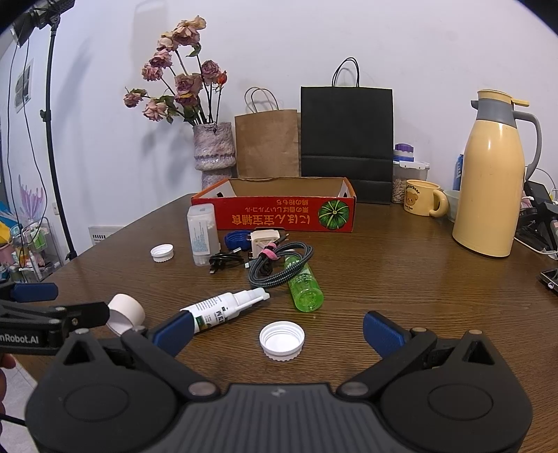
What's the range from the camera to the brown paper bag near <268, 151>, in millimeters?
735 millimeters.
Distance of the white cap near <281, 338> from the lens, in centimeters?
22.5 centimeters.
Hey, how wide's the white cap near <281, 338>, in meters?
0.040 meters.
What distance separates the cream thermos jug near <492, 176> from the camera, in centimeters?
32.1 centimeters.
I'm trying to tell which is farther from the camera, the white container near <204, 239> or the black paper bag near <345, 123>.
The black paper bag.
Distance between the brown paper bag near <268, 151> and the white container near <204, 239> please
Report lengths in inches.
18.3 inches.
